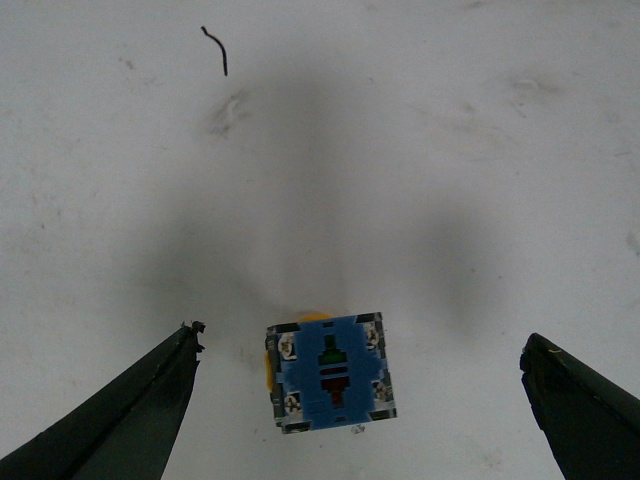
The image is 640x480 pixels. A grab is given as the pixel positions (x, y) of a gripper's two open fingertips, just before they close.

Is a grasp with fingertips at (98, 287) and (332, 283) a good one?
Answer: No

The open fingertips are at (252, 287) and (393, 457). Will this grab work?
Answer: Yes

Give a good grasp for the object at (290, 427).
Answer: [[237, 378], [400, 357]]

